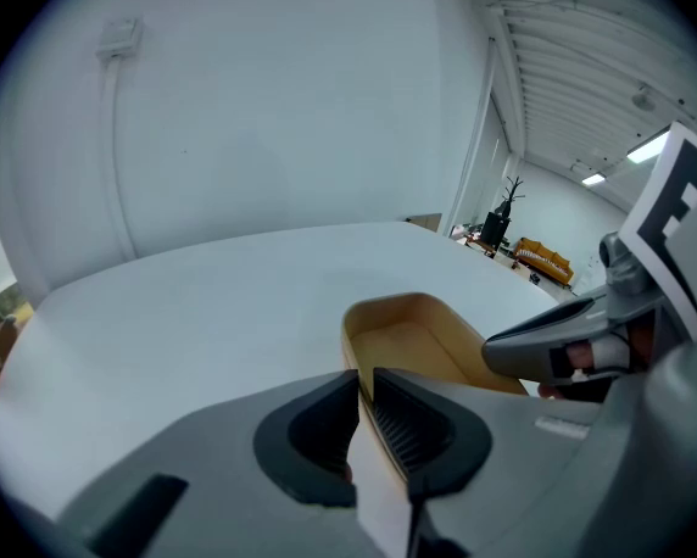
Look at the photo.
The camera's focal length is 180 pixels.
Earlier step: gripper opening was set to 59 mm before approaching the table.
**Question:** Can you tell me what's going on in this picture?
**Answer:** A gripper with black fingertips is held over a white table with an empty open tray on it, while a second gripper reaches in from the right in a white-walled room.

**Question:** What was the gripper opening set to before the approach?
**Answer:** 59 mm

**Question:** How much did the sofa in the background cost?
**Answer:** I can't tell its price from a photo.

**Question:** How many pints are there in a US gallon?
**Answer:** There are 8 pints in a US gallon.

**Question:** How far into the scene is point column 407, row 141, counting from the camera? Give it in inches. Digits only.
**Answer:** 26.4

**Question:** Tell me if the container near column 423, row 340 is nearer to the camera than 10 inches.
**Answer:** yes

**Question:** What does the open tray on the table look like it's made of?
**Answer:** Probably plastic

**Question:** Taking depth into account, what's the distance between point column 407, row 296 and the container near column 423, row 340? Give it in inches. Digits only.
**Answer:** 1.9

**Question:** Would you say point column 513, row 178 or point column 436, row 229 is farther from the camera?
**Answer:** point column 513, row 178

